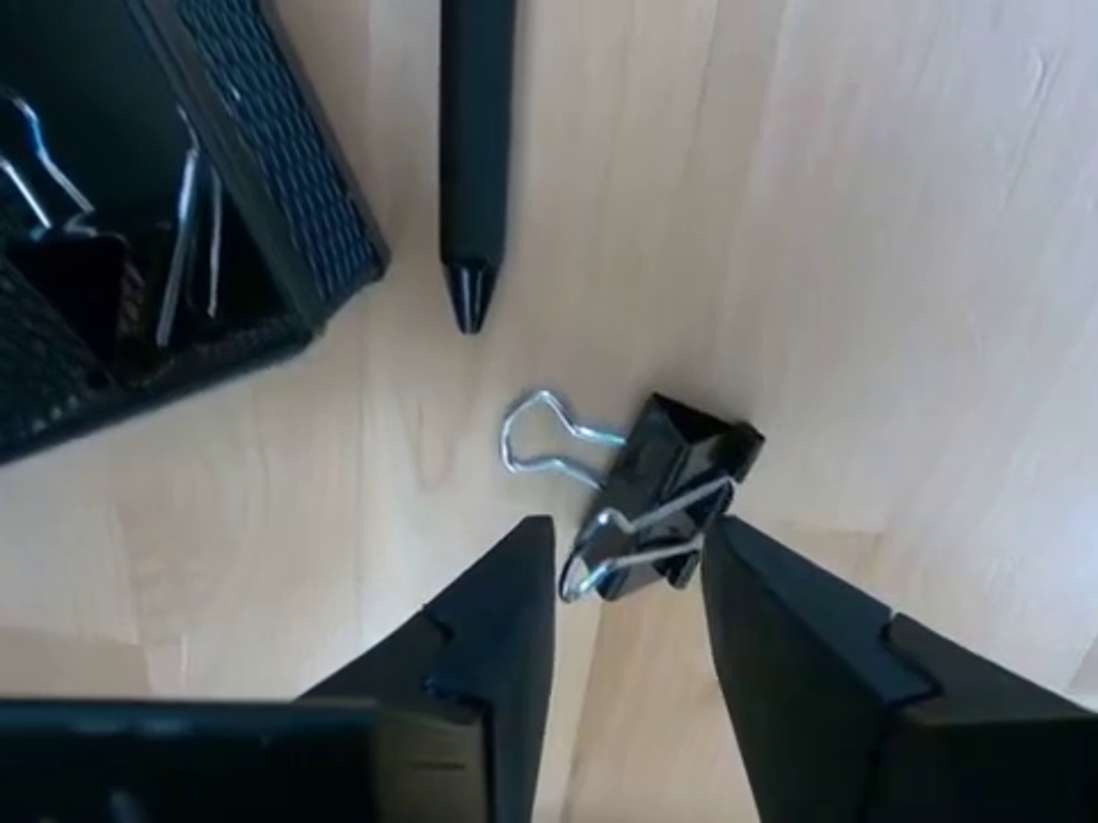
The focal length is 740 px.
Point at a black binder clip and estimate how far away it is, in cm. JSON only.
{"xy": [685, 453], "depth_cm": 11.5}
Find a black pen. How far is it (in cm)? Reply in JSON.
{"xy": [476, 37], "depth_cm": 9.6}
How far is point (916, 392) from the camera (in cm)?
12.1
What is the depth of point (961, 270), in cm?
11.2
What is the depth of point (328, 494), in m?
0.133
